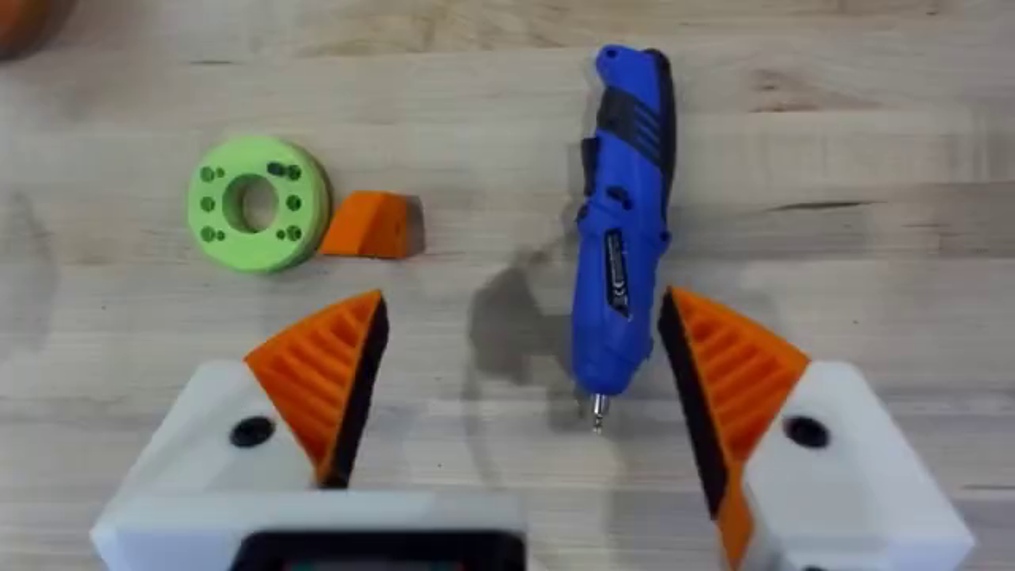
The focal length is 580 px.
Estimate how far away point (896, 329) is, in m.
0.354
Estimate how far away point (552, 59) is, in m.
0.370
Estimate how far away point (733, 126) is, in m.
0.361
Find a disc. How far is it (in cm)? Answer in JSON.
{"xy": [257, 202], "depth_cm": 38.6}
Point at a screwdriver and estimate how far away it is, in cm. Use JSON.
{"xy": [627, 224], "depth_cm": 32.7}
